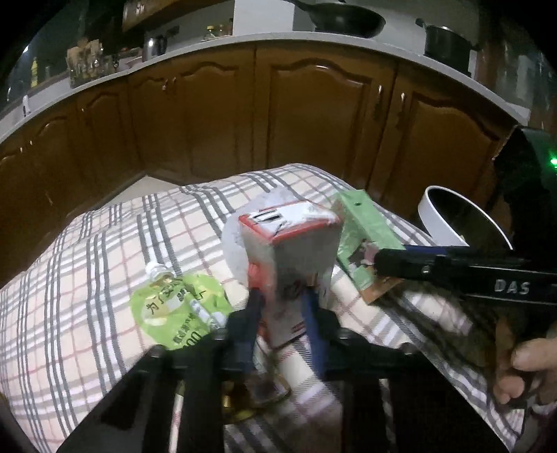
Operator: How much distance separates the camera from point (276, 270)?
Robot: Roughly 9.8 cm
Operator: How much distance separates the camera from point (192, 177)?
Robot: Roughly 100.6 cm
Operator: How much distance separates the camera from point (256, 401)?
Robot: Roughly 10.2 cm
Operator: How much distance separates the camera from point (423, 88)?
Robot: Roughly 40.3 cm
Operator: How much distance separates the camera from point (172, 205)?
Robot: Roughly 23.2 cm
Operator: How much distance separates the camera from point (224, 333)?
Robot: Roughly 8.2 cm
